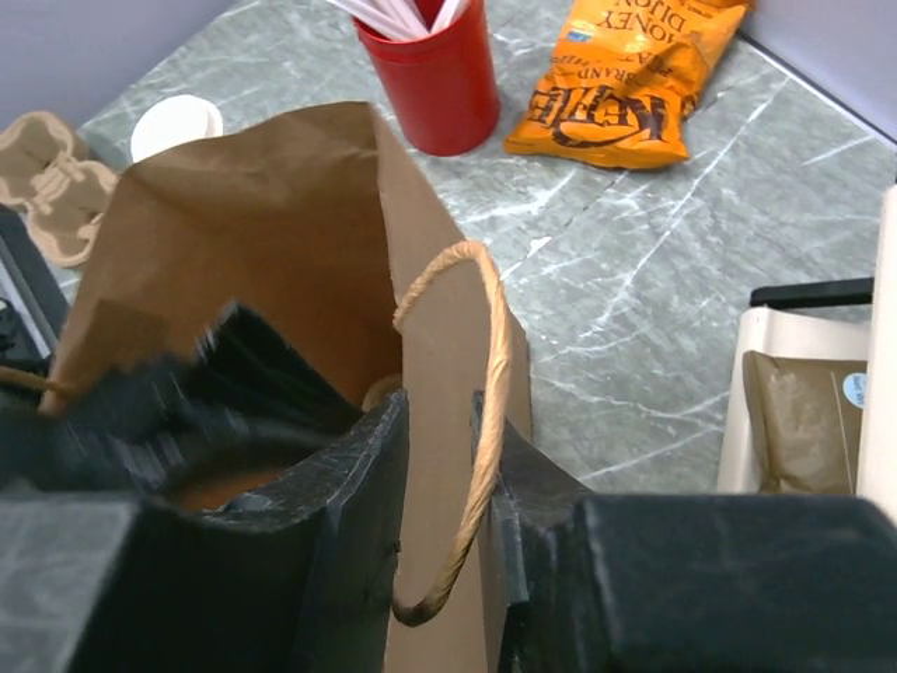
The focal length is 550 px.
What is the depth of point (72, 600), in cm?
3.1
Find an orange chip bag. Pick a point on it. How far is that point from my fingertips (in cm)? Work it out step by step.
Where the fingertips would meet: at (439, 402), depth ≈ 14.9 cm
Orange chip bag: at (634, 62), depth ≈ 48.7 cm
Forward = object depth - fingertip depth = 48.7 - 14.9 = 33.8 cm
Right of the fingertips ≈ 16.1 cm
Down from the fingertips ≈ -26.0 cm
Total distance = √(forward² + right² + down²) = √(33.8² + 16.1² + (-26.0)²) = 45.6 cm
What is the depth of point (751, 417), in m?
0.41
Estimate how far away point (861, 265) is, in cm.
46.1
